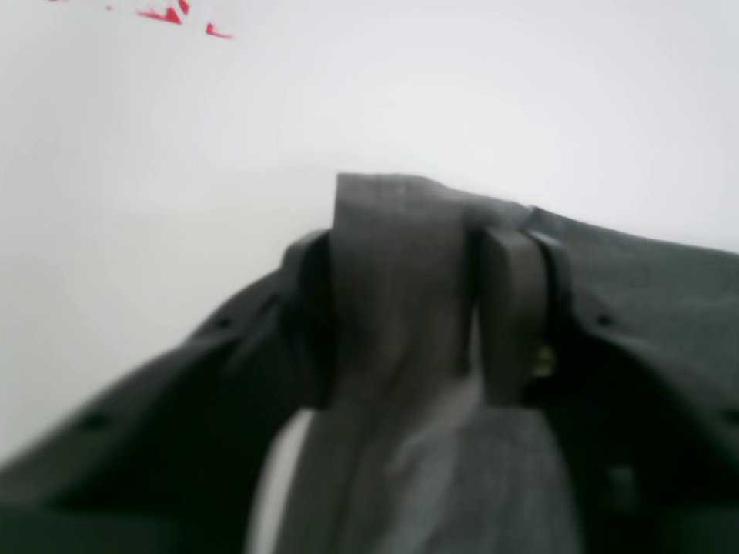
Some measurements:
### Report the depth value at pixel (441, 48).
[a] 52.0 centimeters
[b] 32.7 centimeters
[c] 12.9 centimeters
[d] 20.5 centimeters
c

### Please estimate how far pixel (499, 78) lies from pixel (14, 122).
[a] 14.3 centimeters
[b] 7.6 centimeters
a

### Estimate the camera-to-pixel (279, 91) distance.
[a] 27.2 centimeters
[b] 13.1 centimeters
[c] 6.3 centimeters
b

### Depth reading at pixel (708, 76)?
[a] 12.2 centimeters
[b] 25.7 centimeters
a

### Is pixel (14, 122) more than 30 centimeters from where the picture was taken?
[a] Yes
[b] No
b

